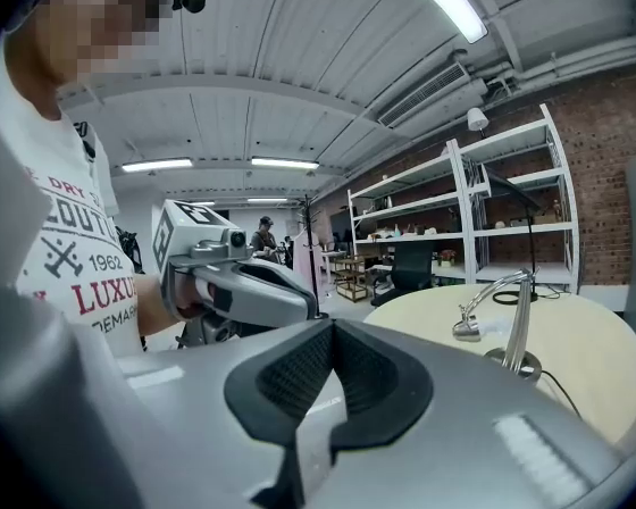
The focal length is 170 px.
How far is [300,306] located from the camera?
124 mm

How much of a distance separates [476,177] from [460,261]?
105.8 cm

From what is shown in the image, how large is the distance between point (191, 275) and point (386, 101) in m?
2.58

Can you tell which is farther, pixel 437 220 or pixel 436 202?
pixel 437 220

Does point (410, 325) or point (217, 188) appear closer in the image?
point (410, 325)

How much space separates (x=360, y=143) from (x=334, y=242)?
7.699 ft

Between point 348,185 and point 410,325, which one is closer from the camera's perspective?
point 410,325

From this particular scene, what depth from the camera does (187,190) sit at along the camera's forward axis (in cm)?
380.6

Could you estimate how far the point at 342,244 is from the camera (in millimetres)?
3919

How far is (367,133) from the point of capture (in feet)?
7.54

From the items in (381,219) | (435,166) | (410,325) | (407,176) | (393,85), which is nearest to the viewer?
(410,325)

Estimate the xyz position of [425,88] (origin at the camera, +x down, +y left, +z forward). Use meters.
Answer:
(-1.723, -1.090, 1.068)

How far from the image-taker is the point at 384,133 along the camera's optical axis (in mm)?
2245

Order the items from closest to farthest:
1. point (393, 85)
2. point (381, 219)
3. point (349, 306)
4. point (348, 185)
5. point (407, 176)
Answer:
point (393, 85) → point (407, 176) → point (349, 306) → point (381, 219) → point (348, 185)

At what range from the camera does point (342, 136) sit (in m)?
2.38

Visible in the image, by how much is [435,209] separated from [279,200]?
13.385ft

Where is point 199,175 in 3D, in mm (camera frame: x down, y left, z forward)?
(-1661, 2670, 3165)

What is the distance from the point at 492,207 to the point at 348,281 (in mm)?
2585

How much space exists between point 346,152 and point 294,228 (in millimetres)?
3138

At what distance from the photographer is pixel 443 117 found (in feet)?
4.51

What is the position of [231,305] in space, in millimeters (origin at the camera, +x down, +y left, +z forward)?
(38, 64, 120)

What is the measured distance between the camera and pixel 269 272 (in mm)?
170

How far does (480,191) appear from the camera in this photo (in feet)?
3.51
